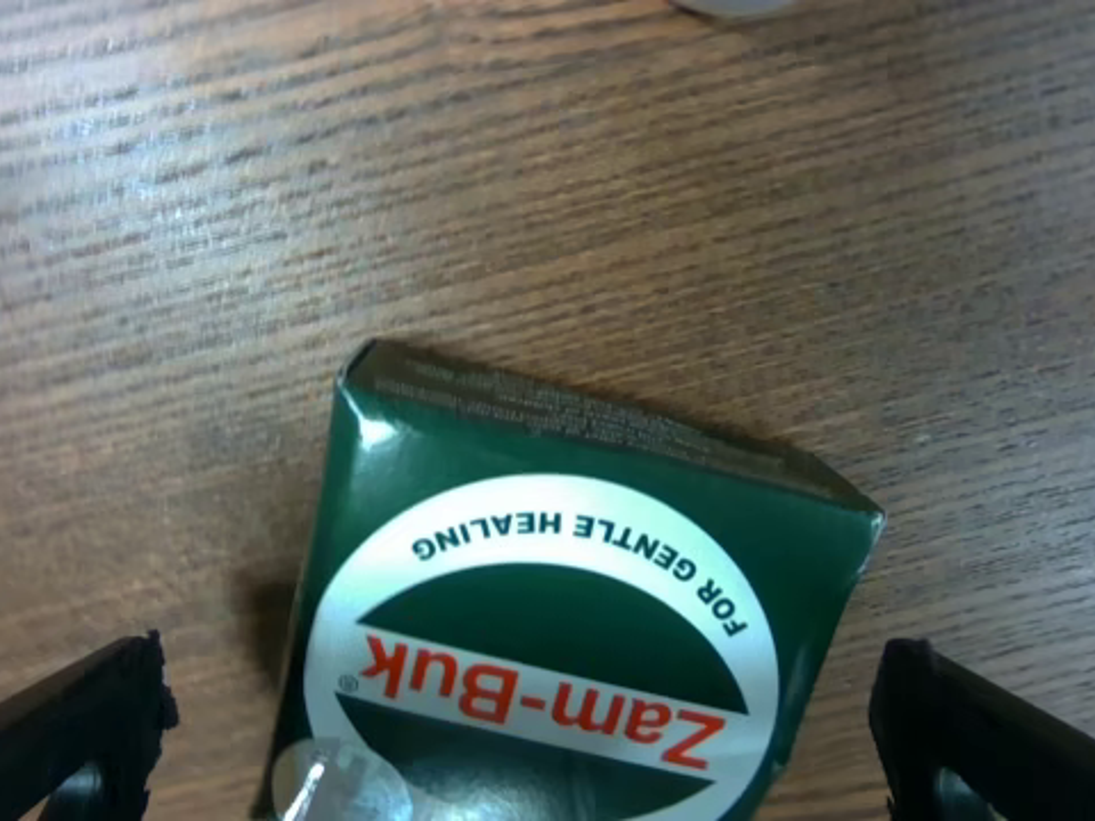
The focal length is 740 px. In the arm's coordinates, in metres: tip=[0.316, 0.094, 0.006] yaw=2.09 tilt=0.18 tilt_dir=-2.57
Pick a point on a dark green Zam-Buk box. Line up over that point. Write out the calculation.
Dark green Zam-Buk box: at (569, 639)
Going straight down, the gripper lands at: (517, 674)
Gap right in the picture ≈ 0.006 m
Gap up in the picture ≈ 0.010 m
Picture right, in the arm's axes = (cos(yaw), sin(yaw)) = (cos(2.09), sin(2.09)) = (-0.496, 0.868)
Picture up, in the arm's axes = (-sin(yaw), cos(yaw)) = (-0.868, -0.496)
Move = gap right × picture right + gap up × picture up = 0.006 × (-0.496, 0.868) + 0.010 × (-0.868, -0.496) = (-0.012, 0.000) m
Goal = tip + move = (0.316, 0.094) + (-0.012, 0.000) = (0.304, 0.094) m
Distance to move = √((-0.012)² + 0.000²) = 0.012 m
Lined up already (within 0.02 m)? 0.012 < 0.02, so yes
